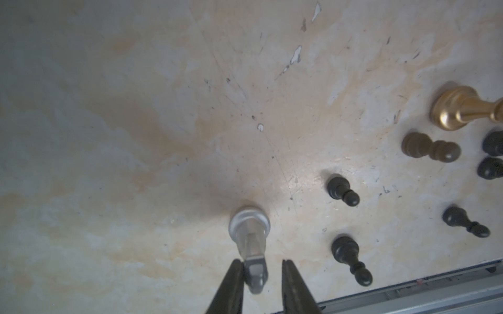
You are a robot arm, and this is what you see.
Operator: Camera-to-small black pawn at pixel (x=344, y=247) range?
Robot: approx. 5.3 in
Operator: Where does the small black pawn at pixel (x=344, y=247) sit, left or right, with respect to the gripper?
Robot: right
